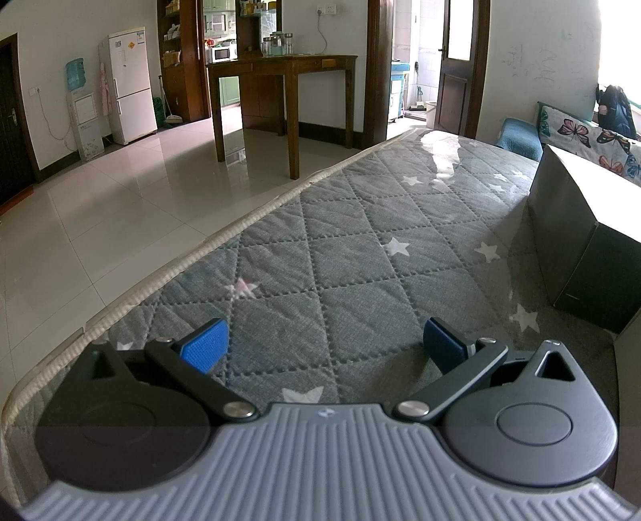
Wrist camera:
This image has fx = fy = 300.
1. dist the spot at pixel column 96, row 281 to the spot at pixel column 497, row 91, in metres? Tell me briefly.
Straight line: 2.41 meters.
2. dist the spot at pixel column 120, row 178 to the spot at pixel column 451, row 67, in metres? Tell me briefly.
Straight line: 2.99 meters.
3. dist the spot at pixel column 553, row 163 to the spot at pixel column 255, row 52, in metres? Tell me briefly.
Straight line: 3.24 meters.
4. What's the range from the camera to the spot at pixel column 497, row 91, in metres? Tell me briefly.
Roughly 1.37 meters.
5. Say the depth of the spot at pixel column 255, row 52. (in metres) Tell me briefly.
Depth: 2.55 meters.
6. What depth would a depth sensor at the camera report for the spot at pixel column 139, row 39, in metres? Answer in a sentence.
Its depth is about 2.34 meters.
7. Which has the lower depth value, the spot at pixel column 553, row 163 or the spot at pixel column 96, row 281? Tell me briefly.
Should be the spot at pixel column 553, row 163.
8. Compute the depth of the spot at pixel column 451, row 67 in camera coordinates. (in metres) Tell me briefly.
Estimated at 2.00 meters.
